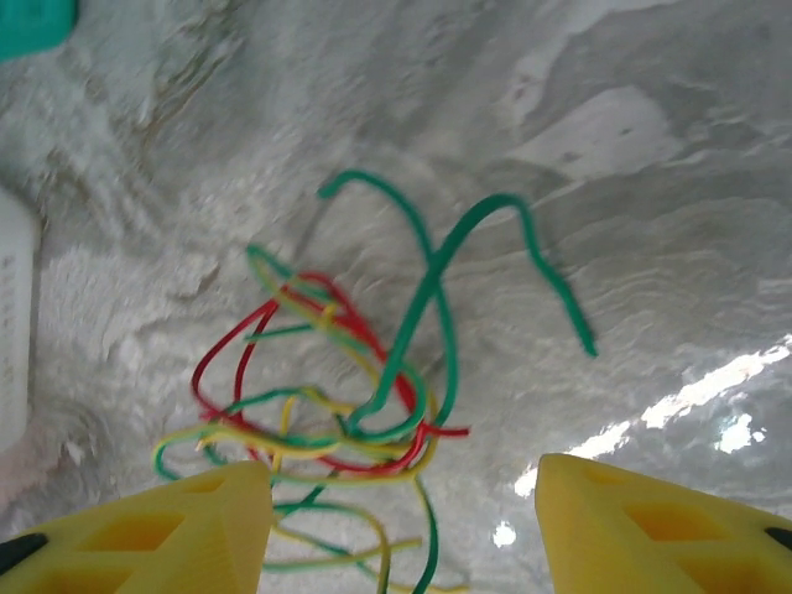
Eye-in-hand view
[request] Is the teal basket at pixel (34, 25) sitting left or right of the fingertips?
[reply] left
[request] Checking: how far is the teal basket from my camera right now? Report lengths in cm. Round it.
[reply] around 17 cm
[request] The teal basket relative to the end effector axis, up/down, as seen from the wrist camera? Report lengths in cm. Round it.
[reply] 9 cm up
